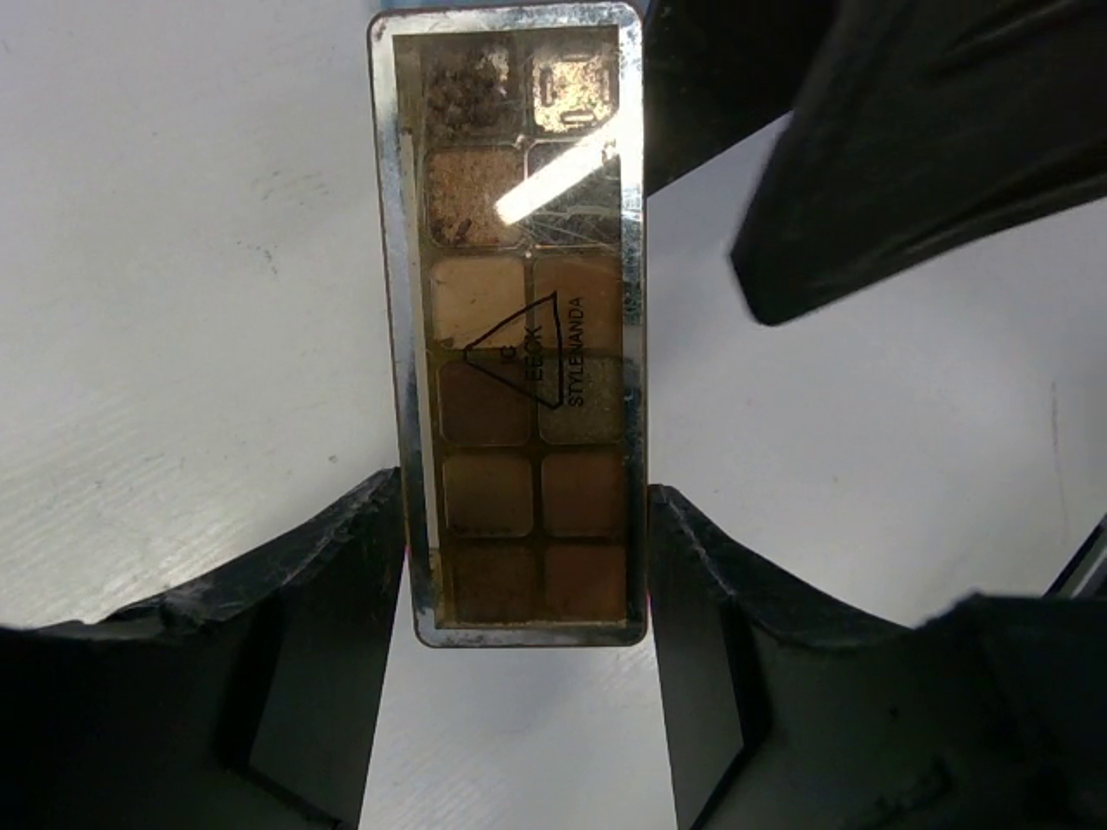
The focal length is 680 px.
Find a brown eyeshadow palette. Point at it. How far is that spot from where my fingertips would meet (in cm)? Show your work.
Where the fingertips would meet: pixel (525, 497), depth ≈ 14.9 cm
Brown eyeshadow palette: pixel (505, 108), depth ≈ 12.8 cm
Forward = object depth - fingertip depth = 12.8 - 14.9 = -2.1 cm
Right of the fingertips ≈ -0.3 cm
Down from the fingertips ≈ -7.6 cm
Straight-line distance = √(forward² + right² + down²) = √((-2.1)² + (-0.3)² + (-7.6)²) = 7.9 cm
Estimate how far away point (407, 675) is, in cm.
25.7
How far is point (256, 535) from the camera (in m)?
0.25
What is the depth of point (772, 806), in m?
0.07
